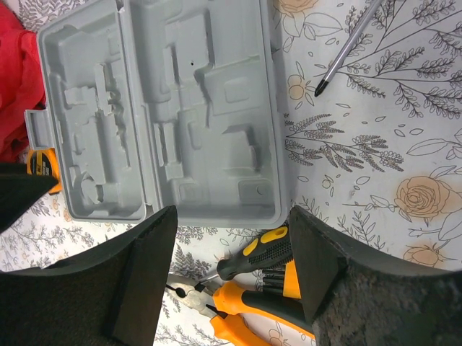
Distance check: which is closer to the gripper's fingertips, the black-yellow screwdriver at 270,251 or the orange-and-black pliers at 221,305? Return JSON.
=> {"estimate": "black-yellow screwdriver"}
Compared to the black-yellow screwdriver at 270,251, does the red cloth at 22,83 lie to the left or the right in this wrist-camera image? Return JSON.
=> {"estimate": "left"}
In which horizontal direction must the case at 159,118 be translated to be centred in the frame? Return JSON.
=> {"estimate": "right"}
Destination is the red cloth at 22,83. Moving the black-yellow screwdriver at 270,251 there: closer to the camera or farther from the camera? Return JSON.
=> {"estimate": "farther"}
